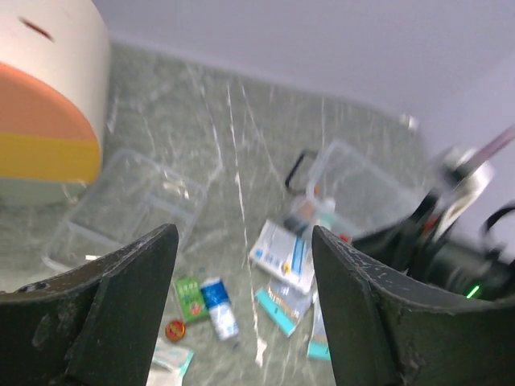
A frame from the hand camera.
> What would a ruler say the green packet is, lengthwise? I need it in centimeters. Leave out the unit.
6
> gripper aperture needed for the green packet? I need it in centimeters. Leave out the unit.
3
> Please tell me the depth of the green packet as seen from the camera. I need it in centimeters. Leave out the unit.
43
